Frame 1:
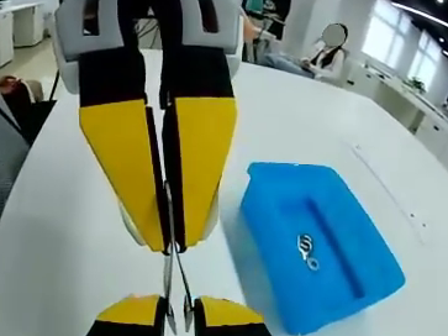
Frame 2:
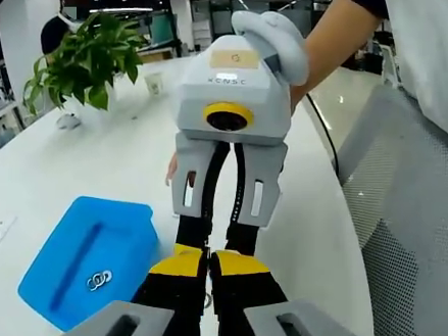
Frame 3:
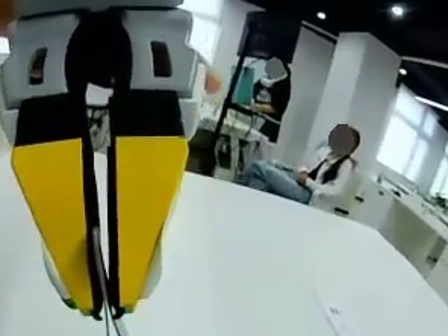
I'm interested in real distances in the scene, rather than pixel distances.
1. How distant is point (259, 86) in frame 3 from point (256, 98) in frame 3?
0.097 metres.
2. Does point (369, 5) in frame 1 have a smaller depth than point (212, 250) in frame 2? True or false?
False.
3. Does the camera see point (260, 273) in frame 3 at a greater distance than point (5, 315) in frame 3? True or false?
True.
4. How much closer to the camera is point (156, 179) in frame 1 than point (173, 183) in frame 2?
0.087 metres.
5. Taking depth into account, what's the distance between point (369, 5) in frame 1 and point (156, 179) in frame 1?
4.928 metres.
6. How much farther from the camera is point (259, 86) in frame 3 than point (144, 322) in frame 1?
1.930 metres.
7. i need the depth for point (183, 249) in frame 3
0.461 metres.
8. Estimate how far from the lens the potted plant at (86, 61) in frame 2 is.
0.380 metres.
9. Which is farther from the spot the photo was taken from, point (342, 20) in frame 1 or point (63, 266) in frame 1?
Point (342, 20) in frame 1.
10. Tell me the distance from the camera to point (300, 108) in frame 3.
4.744 metres.
